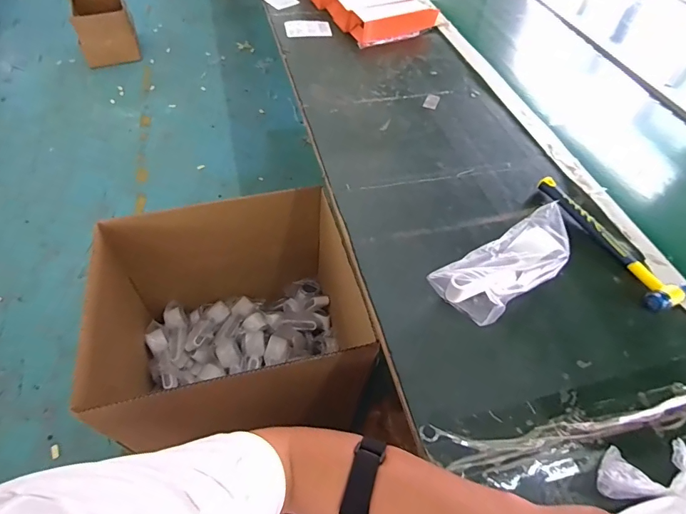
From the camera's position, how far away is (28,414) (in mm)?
1121

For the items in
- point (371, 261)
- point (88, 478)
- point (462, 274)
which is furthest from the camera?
point (371, 261)

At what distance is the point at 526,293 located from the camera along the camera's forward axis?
1.830ft

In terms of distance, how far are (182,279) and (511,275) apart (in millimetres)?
780

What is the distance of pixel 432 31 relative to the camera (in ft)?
3.303

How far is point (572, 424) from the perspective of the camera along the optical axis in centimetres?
47.9

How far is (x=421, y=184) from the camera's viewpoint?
0.685 meters

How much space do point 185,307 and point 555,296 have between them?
0.869 m

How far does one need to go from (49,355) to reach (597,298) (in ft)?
4.639

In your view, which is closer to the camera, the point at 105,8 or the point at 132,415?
the point at 132,415

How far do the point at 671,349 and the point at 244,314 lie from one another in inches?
33.62

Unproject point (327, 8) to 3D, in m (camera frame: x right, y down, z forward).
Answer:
(-0.041, -0.642, 1.017)

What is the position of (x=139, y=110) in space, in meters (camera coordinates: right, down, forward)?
(-1.026, -0.740, 1.935)

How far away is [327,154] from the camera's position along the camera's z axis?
2.340ft

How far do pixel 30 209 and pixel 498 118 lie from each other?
5.680 ft

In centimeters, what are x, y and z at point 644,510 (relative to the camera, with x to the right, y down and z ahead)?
(26.9, 22.6, 39.8)

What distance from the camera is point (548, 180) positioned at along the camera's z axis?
26.66 inches

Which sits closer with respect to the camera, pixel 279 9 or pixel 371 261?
pixel 371 261

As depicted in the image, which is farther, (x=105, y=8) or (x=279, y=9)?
(x=105, y=8)

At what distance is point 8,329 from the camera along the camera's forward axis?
123.0 cm

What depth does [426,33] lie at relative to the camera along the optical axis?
3.289 feet

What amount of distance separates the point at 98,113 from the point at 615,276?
2.147 m

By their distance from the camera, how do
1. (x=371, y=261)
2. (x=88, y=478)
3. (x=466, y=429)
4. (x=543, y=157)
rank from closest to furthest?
(x=88, y=478) → (x=466, y=429) → (x=371, y=261) → (x=543, y=157)
